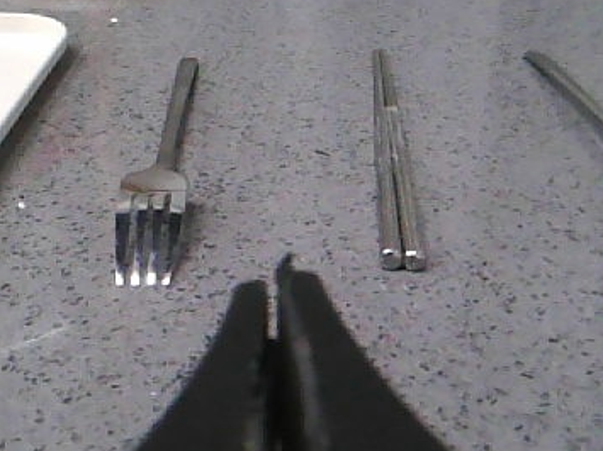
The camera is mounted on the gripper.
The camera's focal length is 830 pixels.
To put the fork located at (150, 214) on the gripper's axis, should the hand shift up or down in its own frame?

down

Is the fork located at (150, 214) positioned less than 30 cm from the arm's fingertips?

yes

